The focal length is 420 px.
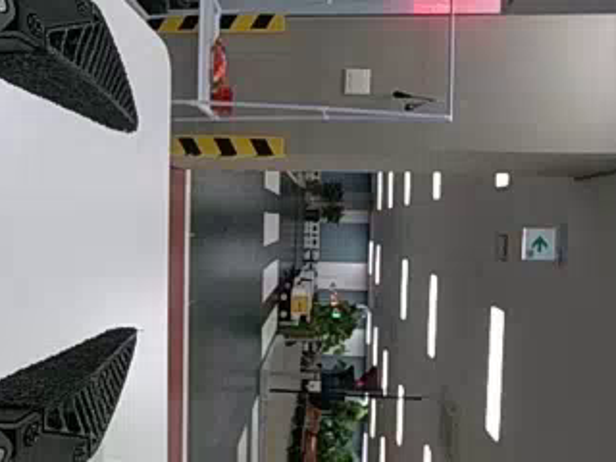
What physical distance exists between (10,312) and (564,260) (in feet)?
11.08

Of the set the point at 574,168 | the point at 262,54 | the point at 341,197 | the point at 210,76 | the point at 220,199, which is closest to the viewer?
the point at 210,76

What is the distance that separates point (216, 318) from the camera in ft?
13.01

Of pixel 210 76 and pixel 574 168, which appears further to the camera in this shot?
pixel 574 168

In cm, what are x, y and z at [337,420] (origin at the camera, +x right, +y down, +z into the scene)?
(75.8, 489.8, 1076.7)

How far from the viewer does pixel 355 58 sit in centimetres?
209.8

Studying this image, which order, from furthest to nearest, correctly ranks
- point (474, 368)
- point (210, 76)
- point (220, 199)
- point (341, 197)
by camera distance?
point (341, 197) → point (474, 368) → point (220, 199) → point (210, 76)

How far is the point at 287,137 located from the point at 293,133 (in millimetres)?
35

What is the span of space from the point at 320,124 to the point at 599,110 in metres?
1.35

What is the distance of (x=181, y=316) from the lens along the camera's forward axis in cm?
300.5

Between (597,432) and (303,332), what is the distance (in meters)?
6.38

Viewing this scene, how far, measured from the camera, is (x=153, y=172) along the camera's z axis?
1.796 feet

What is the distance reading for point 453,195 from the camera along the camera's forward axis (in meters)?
5.60

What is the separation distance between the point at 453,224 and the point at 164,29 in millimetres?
4484

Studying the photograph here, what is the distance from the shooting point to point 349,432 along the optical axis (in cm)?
1052.6

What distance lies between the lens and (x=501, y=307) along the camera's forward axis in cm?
405.7

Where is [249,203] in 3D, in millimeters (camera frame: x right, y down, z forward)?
(-771, -364, 5431)

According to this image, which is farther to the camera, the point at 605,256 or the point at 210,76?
the point at 605,256

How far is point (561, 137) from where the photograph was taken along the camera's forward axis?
204.4 cm

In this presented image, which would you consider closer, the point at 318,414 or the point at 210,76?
the point at 210,76

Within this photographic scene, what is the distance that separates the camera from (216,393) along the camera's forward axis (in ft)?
13.13

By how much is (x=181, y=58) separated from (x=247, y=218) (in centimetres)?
330.6

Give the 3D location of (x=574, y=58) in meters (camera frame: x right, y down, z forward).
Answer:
(1.295, -0.840, 2.037)
